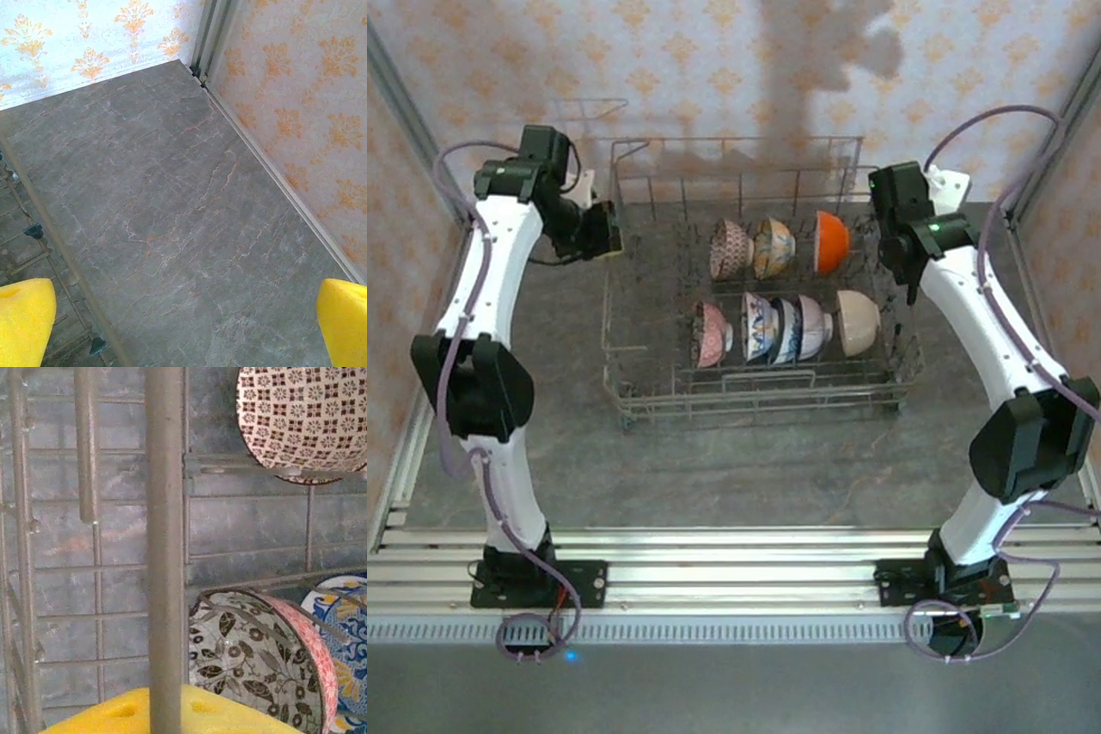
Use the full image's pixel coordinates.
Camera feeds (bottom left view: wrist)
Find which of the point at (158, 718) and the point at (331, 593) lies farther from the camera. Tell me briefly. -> the point at (331, 593)
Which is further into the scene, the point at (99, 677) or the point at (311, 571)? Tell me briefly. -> The point at (311, 571), by depth.
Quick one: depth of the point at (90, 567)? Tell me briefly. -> Estimated at 30.0 cm.
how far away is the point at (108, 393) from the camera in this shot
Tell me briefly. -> Depth: 29.4 cm.
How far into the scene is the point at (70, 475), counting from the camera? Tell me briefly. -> About 28.9 cm.
